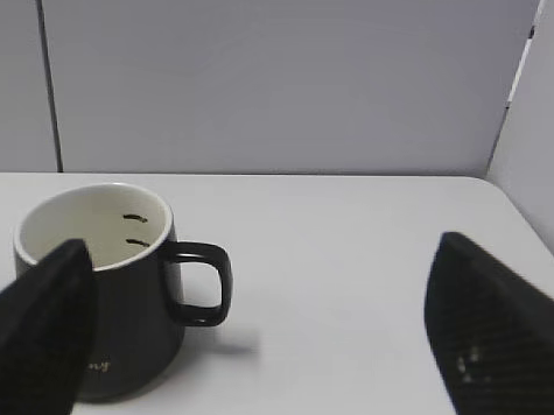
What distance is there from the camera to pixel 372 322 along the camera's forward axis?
0.380 m

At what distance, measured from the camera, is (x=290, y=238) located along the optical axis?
44.8 cm

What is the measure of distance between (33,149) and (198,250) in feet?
0.824

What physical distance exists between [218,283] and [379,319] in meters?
0.112

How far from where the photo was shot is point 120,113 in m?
0.482

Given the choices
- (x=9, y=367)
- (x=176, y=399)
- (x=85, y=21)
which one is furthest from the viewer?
(x=85, y=21)

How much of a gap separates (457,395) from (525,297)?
0.097 ft

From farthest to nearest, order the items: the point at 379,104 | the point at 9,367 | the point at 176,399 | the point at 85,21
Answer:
the point at 379,104 → the point at 85,21 → the point at 176,399 → the point at 9,367

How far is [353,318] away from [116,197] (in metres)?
0.171

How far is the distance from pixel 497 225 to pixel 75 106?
36.4cm

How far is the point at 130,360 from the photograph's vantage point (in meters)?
0.311

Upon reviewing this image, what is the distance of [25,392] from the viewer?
0.090 m

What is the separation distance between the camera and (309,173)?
53.4 cm

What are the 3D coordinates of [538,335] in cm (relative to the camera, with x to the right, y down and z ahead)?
(3.7, 1.8, 8.4)

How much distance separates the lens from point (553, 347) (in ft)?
0.266

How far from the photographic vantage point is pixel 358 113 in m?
0.501

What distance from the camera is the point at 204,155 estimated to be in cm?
51.3

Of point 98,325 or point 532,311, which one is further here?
point 98,325

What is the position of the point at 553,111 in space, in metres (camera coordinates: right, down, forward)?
(0.222, -0.078, 0.460)

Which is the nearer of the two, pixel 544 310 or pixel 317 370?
pixel 544 310

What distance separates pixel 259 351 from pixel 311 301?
0.056m

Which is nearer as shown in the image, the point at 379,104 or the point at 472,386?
the point at 472,386

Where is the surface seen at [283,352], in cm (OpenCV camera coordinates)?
(0.4, 8.8, 35.6)
